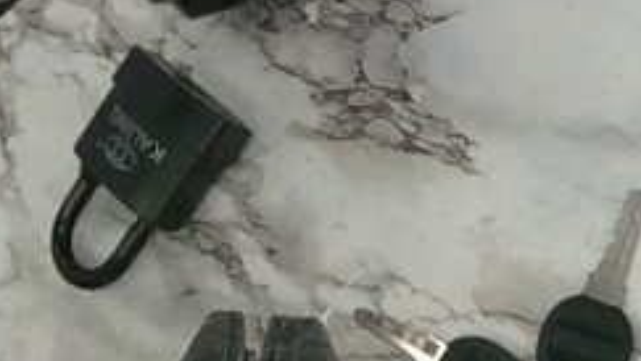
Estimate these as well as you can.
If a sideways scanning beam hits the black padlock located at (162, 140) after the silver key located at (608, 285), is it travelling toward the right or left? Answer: left
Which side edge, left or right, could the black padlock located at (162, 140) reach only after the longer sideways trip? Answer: right
